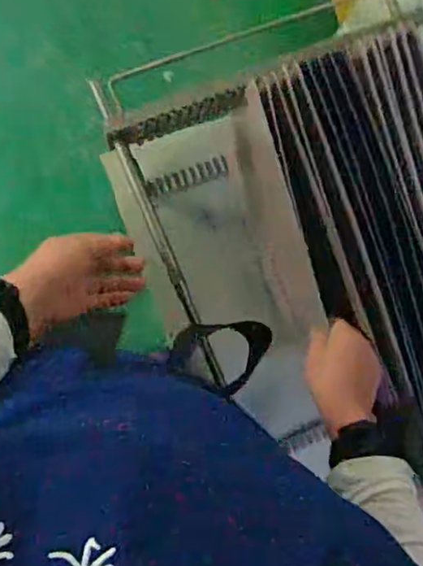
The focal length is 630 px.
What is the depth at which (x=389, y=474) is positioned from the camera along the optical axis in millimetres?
561

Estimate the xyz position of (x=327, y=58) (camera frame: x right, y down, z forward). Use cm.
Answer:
(12.8, -24.5, 69.5)

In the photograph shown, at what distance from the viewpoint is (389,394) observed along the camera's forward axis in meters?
0.709

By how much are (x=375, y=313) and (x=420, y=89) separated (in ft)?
0.844

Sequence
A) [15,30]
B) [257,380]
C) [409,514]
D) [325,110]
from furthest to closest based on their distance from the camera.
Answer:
[15,30]
[257,380]
[325,110]
[409,514]

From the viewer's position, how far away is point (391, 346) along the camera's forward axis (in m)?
0.709

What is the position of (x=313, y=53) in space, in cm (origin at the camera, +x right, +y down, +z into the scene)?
(11.3, -25.1, 69.6)

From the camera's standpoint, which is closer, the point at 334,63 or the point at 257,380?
the point at 334,63

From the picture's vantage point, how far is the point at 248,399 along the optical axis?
93.5cm

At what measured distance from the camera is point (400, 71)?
2.315ft

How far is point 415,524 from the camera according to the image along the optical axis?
0.514m

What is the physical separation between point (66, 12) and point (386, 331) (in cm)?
123.6

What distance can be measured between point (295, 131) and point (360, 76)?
9.7cm

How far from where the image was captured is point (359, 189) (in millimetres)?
702

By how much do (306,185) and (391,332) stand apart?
0.193 m

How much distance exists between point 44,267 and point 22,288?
0.031 m

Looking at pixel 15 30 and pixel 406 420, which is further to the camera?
pixel 15 30

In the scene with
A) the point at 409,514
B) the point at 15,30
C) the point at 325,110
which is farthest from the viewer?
the point at 15,30

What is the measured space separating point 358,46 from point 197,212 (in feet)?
1.181

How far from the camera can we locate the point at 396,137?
70.4cm

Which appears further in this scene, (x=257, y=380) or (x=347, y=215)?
(x=257, y=380)

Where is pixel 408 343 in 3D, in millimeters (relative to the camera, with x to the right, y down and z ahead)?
(227, 70, 711)

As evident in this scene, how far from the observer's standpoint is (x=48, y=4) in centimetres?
153.2
